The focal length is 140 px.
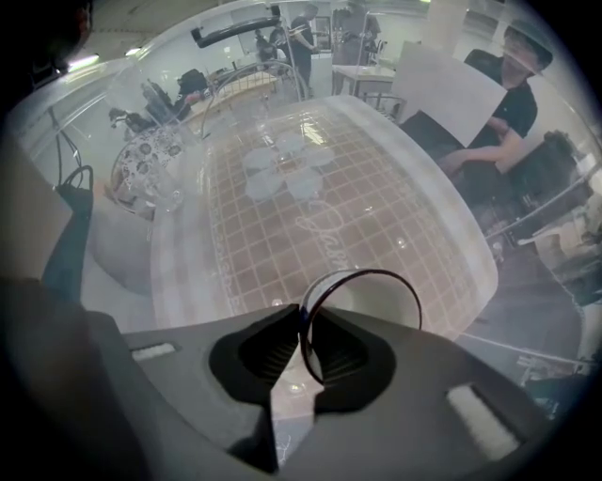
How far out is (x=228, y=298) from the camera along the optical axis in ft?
0.600

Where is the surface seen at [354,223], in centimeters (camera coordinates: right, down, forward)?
(7.3, -2.0, 20.4)

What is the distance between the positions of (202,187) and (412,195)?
407 mm

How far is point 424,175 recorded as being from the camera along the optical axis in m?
0.223

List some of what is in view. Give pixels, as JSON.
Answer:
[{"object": "clear glass cup", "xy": [368, 295]}]

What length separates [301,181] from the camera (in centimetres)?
23.4

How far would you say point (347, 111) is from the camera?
0.990 feet

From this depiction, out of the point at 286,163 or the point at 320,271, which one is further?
the point at 286,163

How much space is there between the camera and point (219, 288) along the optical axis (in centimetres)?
18.8

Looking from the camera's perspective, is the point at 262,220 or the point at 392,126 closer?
the point at 262,220

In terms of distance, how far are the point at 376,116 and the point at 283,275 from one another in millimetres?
452

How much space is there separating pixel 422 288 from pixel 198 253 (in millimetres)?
357

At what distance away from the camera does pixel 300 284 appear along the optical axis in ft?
0.601

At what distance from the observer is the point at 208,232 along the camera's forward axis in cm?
21.9

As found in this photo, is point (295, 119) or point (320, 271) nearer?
point (320, 271)

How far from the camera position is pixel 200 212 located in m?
0.233

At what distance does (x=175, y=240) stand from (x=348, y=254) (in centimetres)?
31.3

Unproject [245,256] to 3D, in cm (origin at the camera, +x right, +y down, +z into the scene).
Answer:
(-8.9, 2.9, 20.1)
